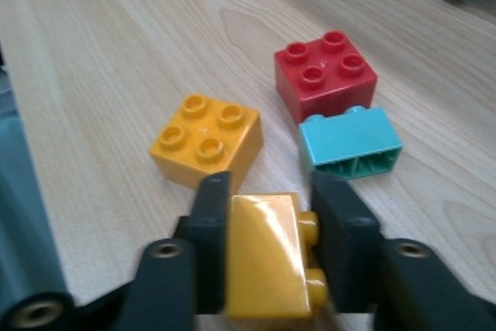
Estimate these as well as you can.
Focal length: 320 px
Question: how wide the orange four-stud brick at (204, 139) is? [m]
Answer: 0.034 m.

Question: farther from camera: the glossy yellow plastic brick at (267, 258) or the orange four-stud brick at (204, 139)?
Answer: The orange four-stud brick.

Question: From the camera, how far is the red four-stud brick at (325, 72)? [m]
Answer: 0.126 m.

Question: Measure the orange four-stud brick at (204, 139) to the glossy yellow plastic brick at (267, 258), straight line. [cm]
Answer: 5.3 cm.

